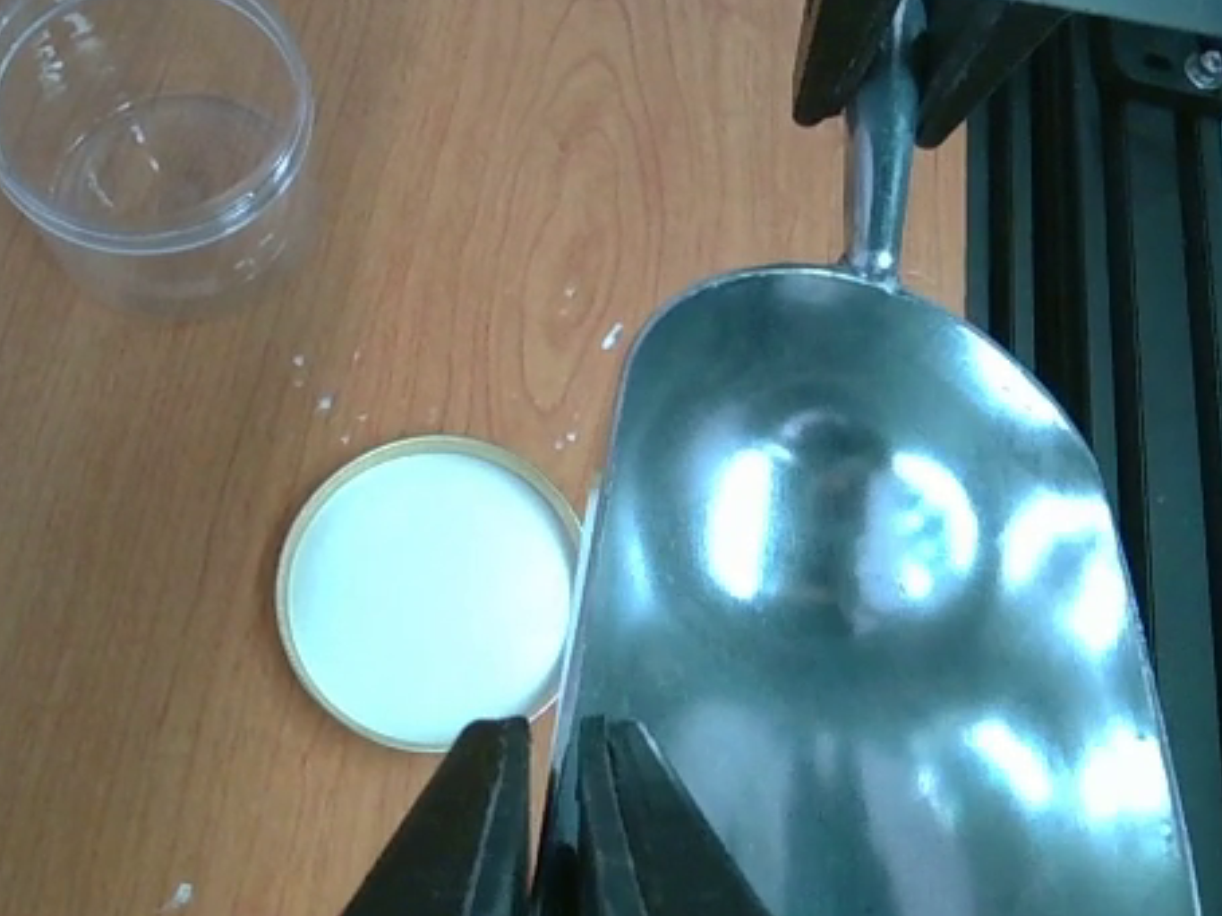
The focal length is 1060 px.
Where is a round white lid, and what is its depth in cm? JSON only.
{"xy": [431, 557], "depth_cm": 29.4}
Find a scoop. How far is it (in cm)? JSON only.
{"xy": [855, 603], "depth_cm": 14.5}
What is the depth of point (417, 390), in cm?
31.2
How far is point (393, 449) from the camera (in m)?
0.297
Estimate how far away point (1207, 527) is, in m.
0.337
